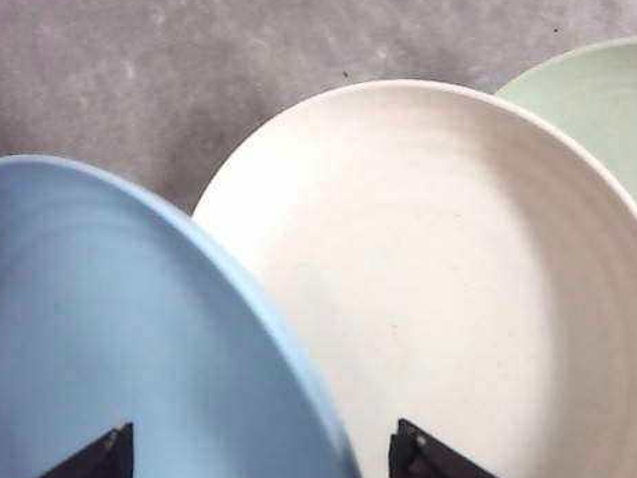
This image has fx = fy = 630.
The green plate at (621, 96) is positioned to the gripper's right.
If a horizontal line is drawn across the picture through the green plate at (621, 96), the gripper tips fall below it.
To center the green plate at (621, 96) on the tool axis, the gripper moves 177 millimeters to the right and 64 millimeters up.
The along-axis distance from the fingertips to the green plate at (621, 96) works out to 216 millimeters.
